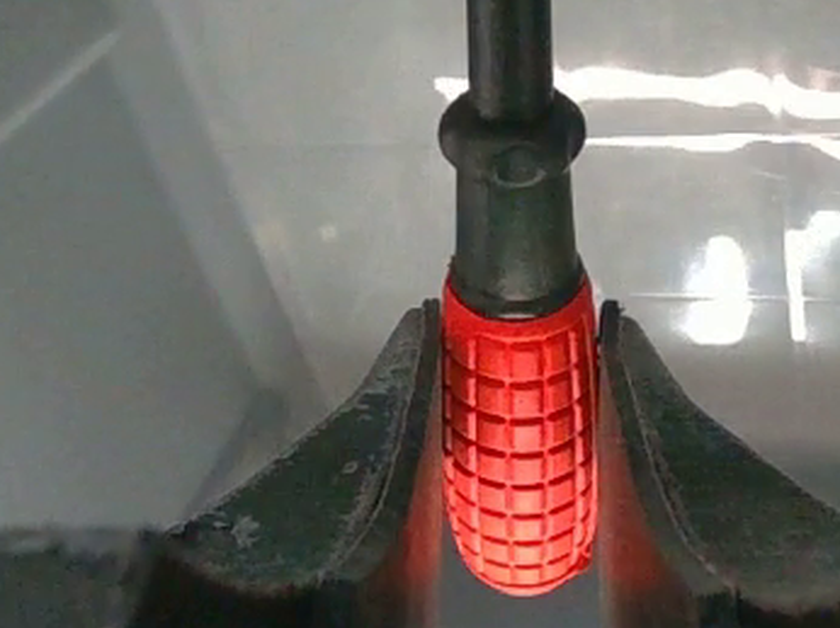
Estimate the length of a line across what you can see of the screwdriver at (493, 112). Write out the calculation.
True size ~ 1.5 cm
Edges: (445, 113), (578, 112)
Size in the image = sqrt((578 - 445)**2 + (113 - 112)**2) = 133 px
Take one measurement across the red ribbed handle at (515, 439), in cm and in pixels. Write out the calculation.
True size ~ 1.3 cm
Edges: (446, 440), (592, 438)
Size in the image = sqrt((592 - 446)**2 + (440 - 438)**2) = 146 px
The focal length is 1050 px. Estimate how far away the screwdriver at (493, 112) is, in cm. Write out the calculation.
Depth = focal length * true size / size in the image = 1050 * 1.5 / 133 = 11.8 cm
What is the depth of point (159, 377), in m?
0.28
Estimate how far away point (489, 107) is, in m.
0.11
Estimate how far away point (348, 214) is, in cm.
28.4
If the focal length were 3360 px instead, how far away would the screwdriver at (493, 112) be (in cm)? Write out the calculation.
Depth = focal length * true size / size in the image = 3360 * 1.5 / 133 = 37.9 cm
